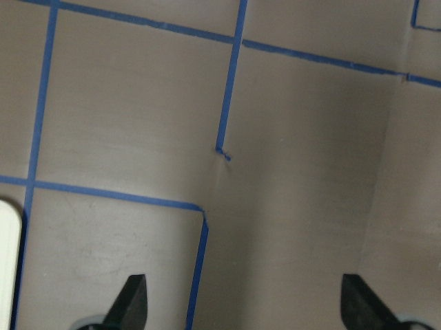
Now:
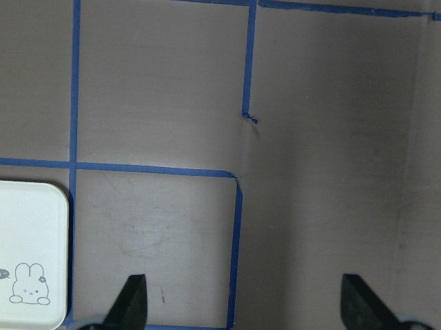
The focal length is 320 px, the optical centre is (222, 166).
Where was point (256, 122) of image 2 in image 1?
[229, 158]
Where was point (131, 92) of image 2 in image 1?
[102, 113]
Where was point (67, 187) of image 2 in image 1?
[22, 205]
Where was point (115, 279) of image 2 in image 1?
[65, 305]
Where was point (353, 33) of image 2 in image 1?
[333, 81]
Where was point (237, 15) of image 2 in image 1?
[219, 51]
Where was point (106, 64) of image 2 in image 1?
[79, 81]
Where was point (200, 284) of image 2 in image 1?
[155, 316]
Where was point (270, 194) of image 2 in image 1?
[235, 231]
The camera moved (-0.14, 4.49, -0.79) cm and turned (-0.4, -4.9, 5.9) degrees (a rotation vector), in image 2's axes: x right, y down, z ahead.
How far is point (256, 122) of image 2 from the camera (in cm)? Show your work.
Match in image 1: (229, 158)
Lens distortion: small
Corrected for the turn = (229, 158) rotated by (0.4, 4.9, -5.9) degrees = (255, 154)
Disparity in y = 154 − 122 = 32 px
Pixels from centre = 154 − 166 = -12 px
Depth = (focal length × move down − pixels from centre × move ahead) / disparity = (320 × 4.49 − (-12) × (-0.79)) / 32 = (1436.8 − 9.48) / 32 = 1427.32 / 32 = 44.6 cm
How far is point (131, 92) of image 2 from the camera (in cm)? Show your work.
Match in image 1: (102, 113)
Lens distortion: small
Corrected for the turn = (102, 113) rotated by (0.4, 4.9, -5.9) degrees = (127, 123)
Disparity in y = 123 − 92 = 31 px
Pixels from centre = 123 − 166 = -43 px
Depth = (focal length × move down − pixels from centre × move ahead) / disparity = (320 × 4.49 − (-43) × (-0.79)) / 31 = (1436.8 − 33.97) / 31 = 1402.83 / 31 = 45.3 cm
